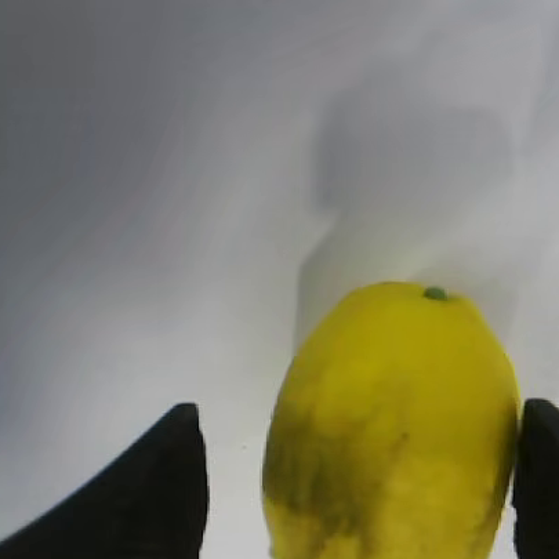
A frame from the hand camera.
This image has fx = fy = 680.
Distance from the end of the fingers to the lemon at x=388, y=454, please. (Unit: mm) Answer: I estimate 18 millimetres.
